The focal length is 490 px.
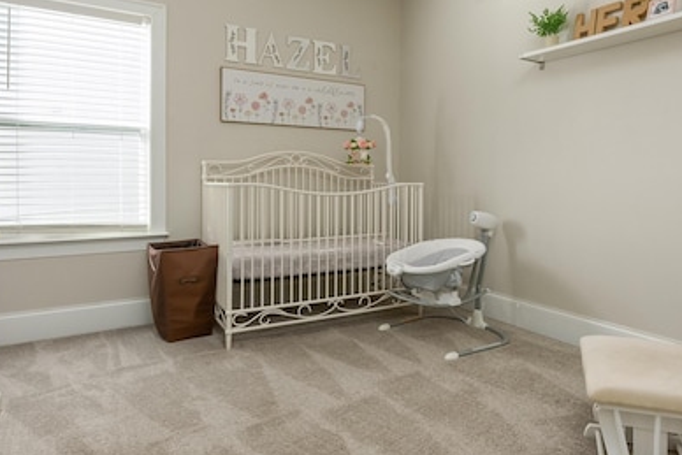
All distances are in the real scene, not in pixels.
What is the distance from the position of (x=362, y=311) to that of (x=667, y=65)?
6.89 feet

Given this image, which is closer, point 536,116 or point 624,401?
point 624,401

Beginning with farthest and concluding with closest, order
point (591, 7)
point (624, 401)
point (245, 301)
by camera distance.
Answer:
point (245, 301) → point (591, 7) → point (624, 401)

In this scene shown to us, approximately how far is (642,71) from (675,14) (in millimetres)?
378

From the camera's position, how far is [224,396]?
7.16 feet

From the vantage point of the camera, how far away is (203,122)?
329cm

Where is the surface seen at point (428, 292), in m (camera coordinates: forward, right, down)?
(2.63, 0.48, 0.34)

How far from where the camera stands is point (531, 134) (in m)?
2.81

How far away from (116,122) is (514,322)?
2695 millimetres

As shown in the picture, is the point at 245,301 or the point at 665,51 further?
the point at 245,301

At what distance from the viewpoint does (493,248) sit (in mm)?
3168

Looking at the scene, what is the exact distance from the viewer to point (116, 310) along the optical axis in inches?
124

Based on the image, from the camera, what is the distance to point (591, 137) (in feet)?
8.08

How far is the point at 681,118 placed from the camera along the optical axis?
6.73 feet

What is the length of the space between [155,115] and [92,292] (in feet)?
3.62

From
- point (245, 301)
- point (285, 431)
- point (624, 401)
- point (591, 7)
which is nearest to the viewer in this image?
point (624, 401)

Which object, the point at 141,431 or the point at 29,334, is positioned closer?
the point at 141,431

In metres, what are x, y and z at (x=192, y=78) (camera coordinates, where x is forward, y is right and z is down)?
(3.23, -0.92, -0.96)

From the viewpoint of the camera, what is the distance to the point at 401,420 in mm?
1893

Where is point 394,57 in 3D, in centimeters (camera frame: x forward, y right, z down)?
(389, 45, -139)

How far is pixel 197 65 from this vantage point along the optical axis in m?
3.24

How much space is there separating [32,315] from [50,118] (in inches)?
42.7

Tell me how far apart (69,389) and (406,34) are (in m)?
3.16
